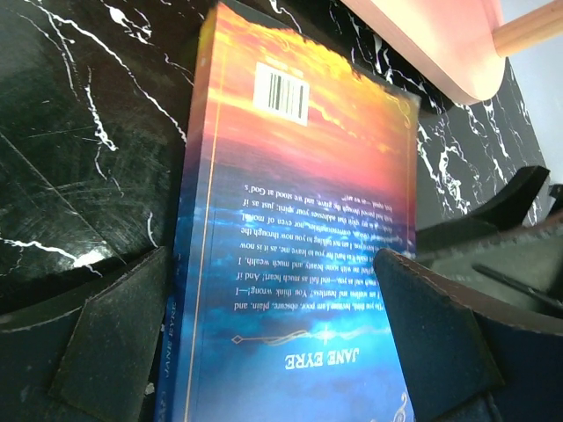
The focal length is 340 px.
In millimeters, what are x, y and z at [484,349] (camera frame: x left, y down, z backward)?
(-45, 30, -76)

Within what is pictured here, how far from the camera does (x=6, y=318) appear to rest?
0.250ft

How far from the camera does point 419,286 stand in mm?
110

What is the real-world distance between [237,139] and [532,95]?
20.07 inches

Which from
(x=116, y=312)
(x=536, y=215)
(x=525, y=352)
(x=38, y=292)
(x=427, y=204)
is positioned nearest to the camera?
(x=525, y=352)

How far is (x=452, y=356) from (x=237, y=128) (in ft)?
0.379

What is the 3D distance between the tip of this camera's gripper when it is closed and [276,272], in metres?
0.007

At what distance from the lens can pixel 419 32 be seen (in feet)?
0.831

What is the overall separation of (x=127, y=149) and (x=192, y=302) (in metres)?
0.071

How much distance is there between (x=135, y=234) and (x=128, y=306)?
4.8cm

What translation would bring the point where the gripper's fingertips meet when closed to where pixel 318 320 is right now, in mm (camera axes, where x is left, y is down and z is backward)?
(-18, 31, -12)

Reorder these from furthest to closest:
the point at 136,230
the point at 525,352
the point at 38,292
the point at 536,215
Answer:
1. the point at 536,215
2. the point at 136,230
3. the point at 38,292
4. the point at 525,352

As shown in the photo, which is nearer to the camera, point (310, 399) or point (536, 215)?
point (310, 399)

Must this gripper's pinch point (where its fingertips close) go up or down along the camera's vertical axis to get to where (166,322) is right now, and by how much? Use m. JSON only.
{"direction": "down", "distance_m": 0.025}

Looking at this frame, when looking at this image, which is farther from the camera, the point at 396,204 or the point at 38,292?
the point at 396,204

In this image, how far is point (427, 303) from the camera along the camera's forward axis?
0.104 m

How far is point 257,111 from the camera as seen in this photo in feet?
0.510

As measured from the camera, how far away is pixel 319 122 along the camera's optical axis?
0.580ft

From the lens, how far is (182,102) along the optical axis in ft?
0.540

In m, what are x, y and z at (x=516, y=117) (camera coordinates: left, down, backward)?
(-0.310, -0.128, -0.449)

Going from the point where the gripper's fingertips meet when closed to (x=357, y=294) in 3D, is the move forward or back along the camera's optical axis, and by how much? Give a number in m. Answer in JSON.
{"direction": "forward", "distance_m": 0.030}

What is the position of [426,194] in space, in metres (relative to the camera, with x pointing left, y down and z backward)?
(-0.123, -0.017, -0.293)

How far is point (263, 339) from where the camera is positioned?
0.145 m

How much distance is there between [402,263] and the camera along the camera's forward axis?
0.127 m

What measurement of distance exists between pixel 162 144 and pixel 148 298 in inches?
2.83

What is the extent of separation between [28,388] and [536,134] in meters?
0.622

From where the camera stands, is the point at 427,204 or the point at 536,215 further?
the point at 536,215
